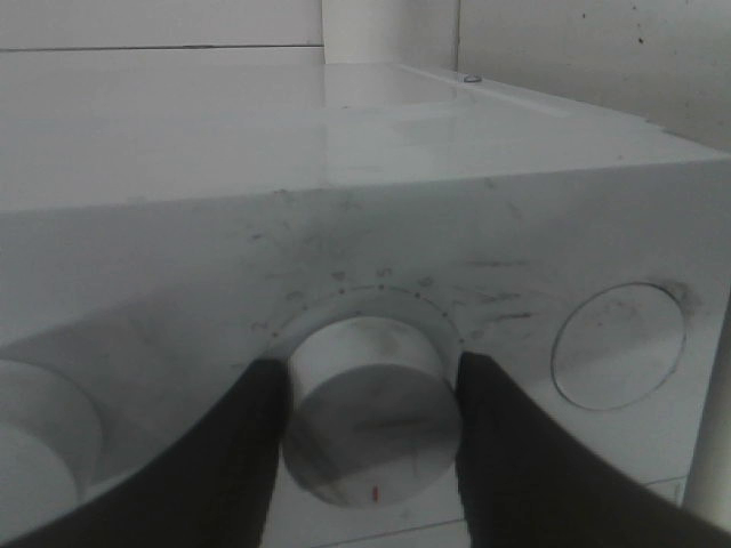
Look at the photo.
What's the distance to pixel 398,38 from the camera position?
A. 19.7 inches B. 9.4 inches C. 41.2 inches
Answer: A
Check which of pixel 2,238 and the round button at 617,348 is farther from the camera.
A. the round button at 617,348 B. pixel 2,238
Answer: A
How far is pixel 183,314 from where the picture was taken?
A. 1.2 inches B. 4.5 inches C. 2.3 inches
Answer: B
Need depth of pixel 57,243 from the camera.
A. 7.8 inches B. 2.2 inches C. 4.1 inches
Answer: C
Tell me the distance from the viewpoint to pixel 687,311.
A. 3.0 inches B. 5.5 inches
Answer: B
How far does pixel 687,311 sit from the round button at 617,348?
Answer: 0.7 inches
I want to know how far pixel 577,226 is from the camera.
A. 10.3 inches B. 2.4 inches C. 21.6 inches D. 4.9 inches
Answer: D
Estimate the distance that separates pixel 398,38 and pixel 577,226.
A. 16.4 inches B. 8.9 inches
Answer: A
